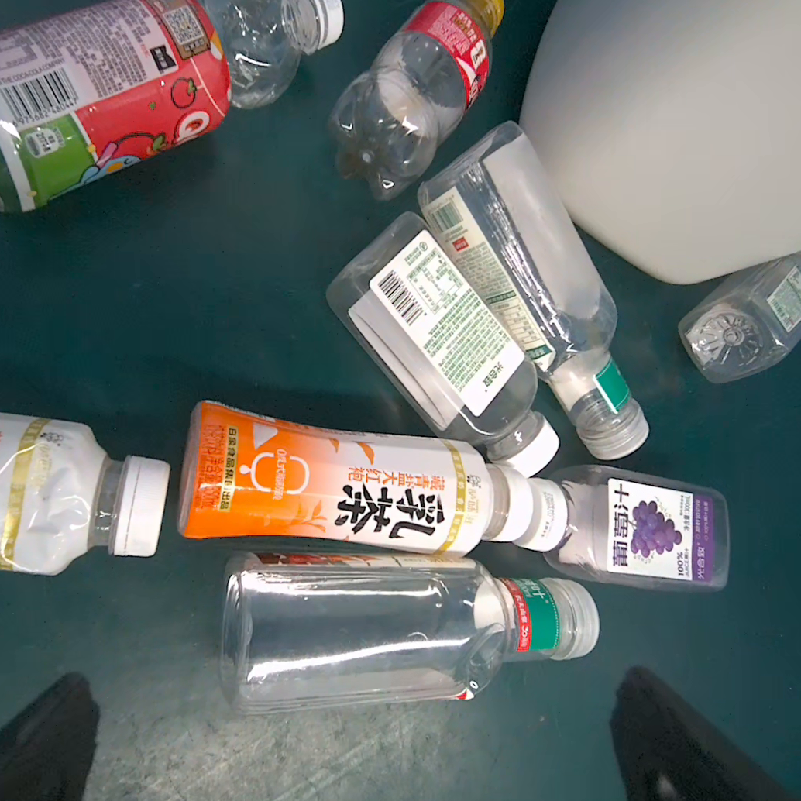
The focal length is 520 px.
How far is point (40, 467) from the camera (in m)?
0.199
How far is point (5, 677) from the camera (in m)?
0.228
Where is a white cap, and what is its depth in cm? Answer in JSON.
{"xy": [143, 474], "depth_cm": 21.9}
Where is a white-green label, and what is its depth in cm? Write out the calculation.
Location: (458, 232)
Edge pixels: (438, 199), (541, 369)
Span in the image = √((541 - 438)² + (369 - 199)²) = 199 px
Real span ≈ 11.1 cm
Depth = focal length · real span / span in the image = 520 · 11.1 / 199 = 29.0 cm
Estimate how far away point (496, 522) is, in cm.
27.9
